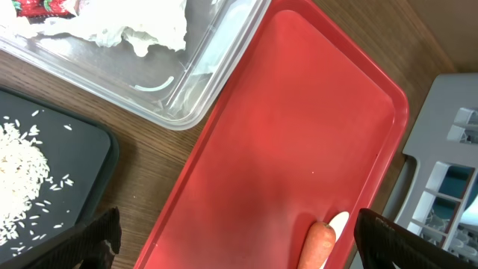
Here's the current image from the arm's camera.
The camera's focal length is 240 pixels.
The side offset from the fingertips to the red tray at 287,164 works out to 0.065 meters right.
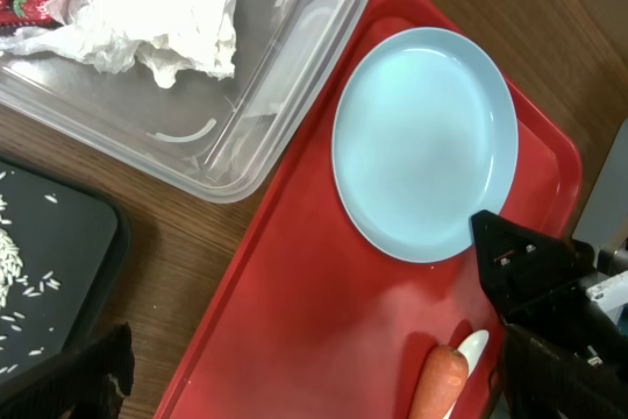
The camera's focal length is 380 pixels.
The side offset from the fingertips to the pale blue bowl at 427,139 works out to 0.093 meters right.
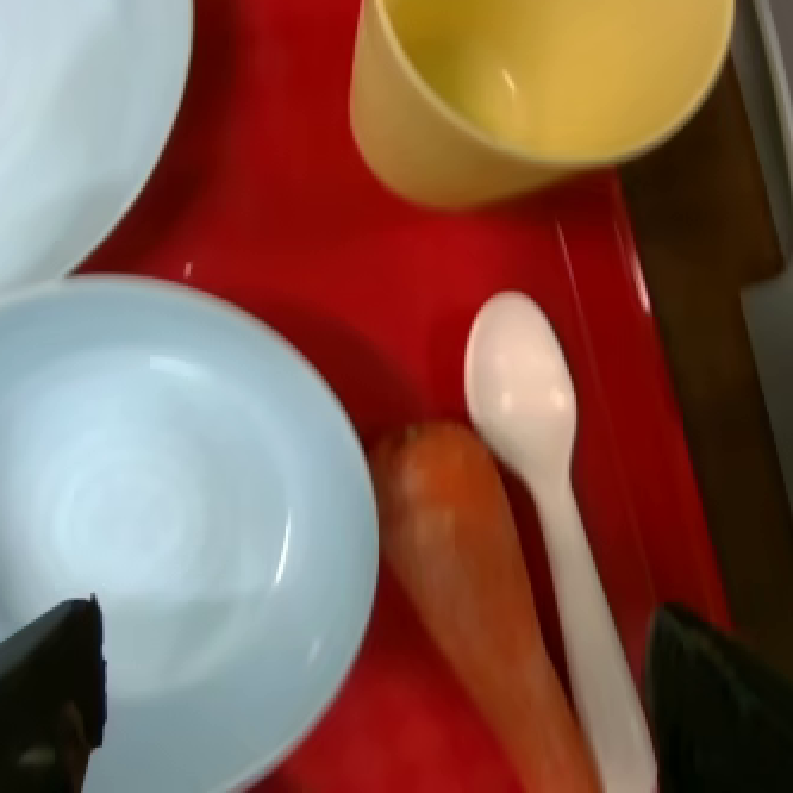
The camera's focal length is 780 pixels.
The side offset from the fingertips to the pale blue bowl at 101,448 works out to 0.074 meters left.
